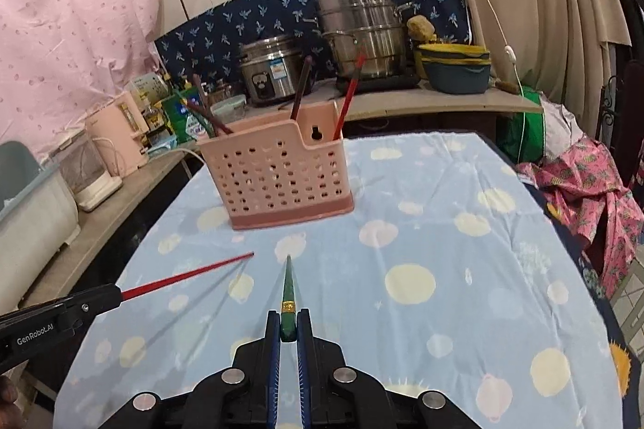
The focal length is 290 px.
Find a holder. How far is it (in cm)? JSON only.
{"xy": [279, 174], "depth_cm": 36.0}
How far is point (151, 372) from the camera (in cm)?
27.3
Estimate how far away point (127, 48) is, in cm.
88.8
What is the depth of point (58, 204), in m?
0.471
